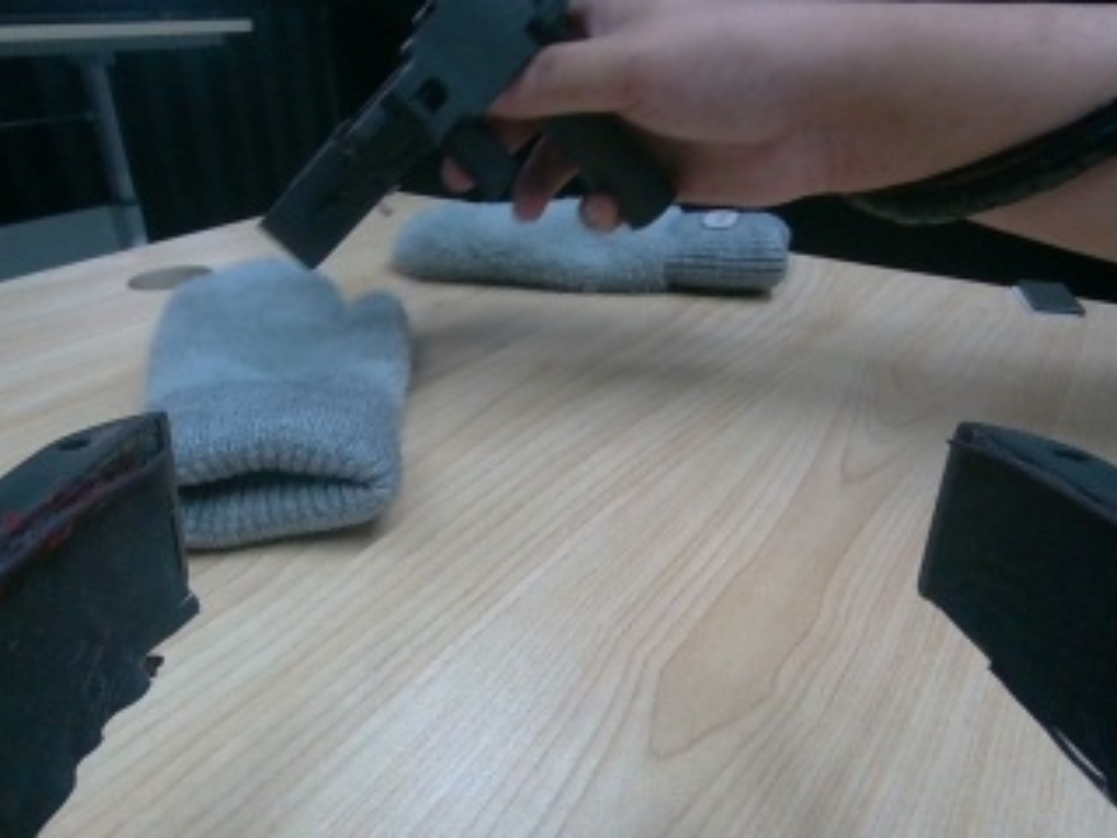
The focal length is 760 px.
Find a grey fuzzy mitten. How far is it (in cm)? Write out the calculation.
Pixel: (720, 249)
Endpoints: (401, 234), (787, 259)
Size in pixels = √((787 − 401)² + (259 − 234)²) = 387 px
Actual size ≈ 21.0 cm
Distance = focal length × actual size / size in pixels = 760 × 21.0 / 387 = 41.2 cm
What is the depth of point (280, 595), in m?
0.202
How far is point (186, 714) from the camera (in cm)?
16.7
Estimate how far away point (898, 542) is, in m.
0.213
